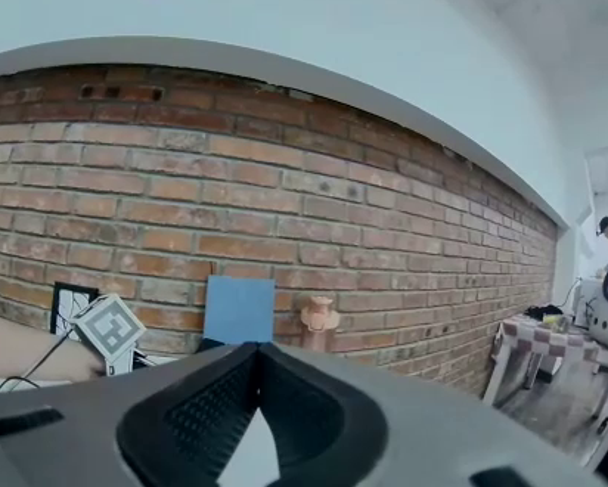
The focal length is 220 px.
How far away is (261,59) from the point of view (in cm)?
38.4

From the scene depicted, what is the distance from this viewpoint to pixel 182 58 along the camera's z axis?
0.348 m

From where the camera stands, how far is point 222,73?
454 mm

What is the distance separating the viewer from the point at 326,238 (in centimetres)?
57.0

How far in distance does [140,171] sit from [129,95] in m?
0.211

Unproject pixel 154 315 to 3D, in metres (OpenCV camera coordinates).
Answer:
(-0.325, 0.165, 0.410)

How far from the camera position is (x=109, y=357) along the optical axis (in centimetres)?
17.7

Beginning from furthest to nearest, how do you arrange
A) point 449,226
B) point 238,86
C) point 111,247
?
point 449,226, point 238,86, point 111,247

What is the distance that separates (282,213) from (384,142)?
0.395m

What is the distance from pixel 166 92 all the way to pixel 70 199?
348 millimetres

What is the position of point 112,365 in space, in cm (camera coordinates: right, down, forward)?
(-21.0, 14.5, 17.8)

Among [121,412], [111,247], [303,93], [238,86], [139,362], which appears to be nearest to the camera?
[121,412]

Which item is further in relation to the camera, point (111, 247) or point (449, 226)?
point (449, 226)

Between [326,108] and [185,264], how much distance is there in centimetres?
54.9

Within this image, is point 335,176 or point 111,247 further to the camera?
point 335,176

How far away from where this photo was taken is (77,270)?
33.7cm

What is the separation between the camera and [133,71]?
36.4 centimetres

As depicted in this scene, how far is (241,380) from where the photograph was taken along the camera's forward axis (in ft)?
0.285

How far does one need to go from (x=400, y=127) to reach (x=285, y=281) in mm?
603

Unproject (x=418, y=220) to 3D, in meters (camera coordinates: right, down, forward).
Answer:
(0.367, -0.070, 0.698)

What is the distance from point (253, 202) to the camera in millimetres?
496

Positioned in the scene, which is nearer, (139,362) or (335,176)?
(139,362)

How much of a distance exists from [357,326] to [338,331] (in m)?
0.062
